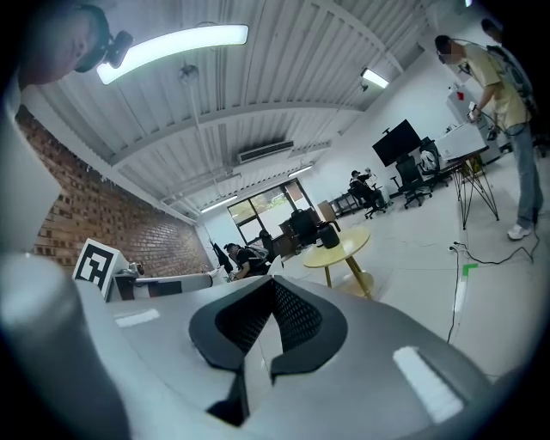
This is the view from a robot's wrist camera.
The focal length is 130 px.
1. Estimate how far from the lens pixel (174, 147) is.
Depth: 1.67 meters.
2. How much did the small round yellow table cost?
I can't tell the table's price from the photo.
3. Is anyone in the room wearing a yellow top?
Yes, a person standing on the right is wearing one.
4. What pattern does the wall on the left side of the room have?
Brickwork
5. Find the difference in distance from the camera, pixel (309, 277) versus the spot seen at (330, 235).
Roughly 1.19 meters farther from the camera.
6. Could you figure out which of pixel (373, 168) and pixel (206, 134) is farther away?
That's pixel (373, 168).
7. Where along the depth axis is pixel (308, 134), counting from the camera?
I'd estimate 3.37 meters.
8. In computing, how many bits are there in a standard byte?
A standard byte has eight bits.
